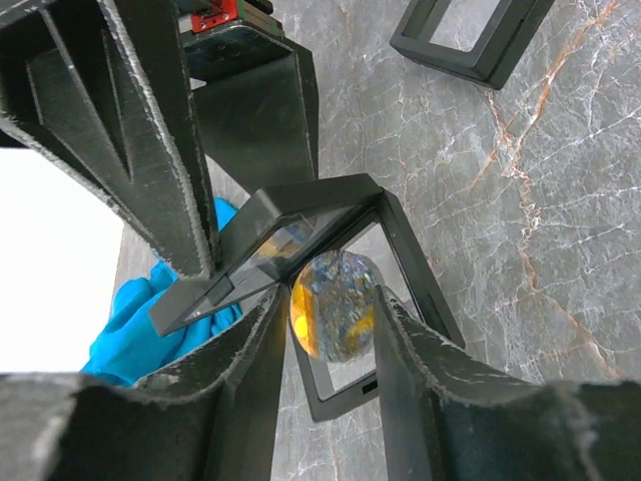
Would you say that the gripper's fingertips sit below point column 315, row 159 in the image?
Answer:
yes
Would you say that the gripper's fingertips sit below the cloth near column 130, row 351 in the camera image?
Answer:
no
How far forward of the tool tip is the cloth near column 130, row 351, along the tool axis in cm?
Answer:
4.9 cm
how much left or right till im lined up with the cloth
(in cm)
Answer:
13.7 cm left
